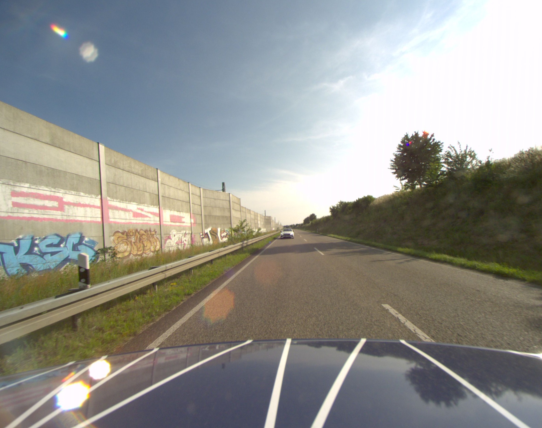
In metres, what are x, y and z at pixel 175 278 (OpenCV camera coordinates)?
(-2.47, 1.71, 5.96)

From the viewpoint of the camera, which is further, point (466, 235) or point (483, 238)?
point (466, 235)

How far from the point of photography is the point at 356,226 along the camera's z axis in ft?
109

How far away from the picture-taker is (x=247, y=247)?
16.7 metres

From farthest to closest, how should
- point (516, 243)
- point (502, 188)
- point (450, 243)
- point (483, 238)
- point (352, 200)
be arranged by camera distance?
point (352, 200)
point (502, 188)
point (450, 243)
point (483, 238)
point (516, 243)

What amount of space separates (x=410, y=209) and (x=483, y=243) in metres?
13.3

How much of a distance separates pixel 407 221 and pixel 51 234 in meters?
24.2

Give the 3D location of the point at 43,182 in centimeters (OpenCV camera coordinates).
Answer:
(-934, -123, 1013)

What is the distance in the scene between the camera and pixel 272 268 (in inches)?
349

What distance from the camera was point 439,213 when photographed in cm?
1647

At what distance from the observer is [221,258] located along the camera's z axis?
953cm

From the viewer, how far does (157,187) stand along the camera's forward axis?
17684 millimetres

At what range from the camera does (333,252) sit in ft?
44.3

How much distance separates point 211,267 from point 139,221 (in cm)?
878

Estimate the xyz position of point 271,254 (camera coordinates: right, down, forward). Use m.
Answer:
(0.07, 2.58, 13.87)

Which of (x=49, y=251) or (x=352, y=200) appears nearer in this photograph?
(x=49, y=251)

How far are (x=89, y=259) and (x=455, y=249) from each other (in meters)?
18.9

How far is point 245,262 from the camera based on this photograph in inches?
425

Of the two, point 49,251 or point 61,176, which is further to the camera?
point 61,176

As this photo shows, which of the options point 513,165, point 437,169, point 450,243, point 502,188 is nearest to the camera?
point 450,243

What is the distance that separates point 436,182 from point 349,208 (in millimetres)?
28297

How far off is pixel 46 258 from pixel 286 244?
1514 cm

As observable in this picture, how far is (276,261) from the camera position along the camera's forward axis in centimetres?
1067
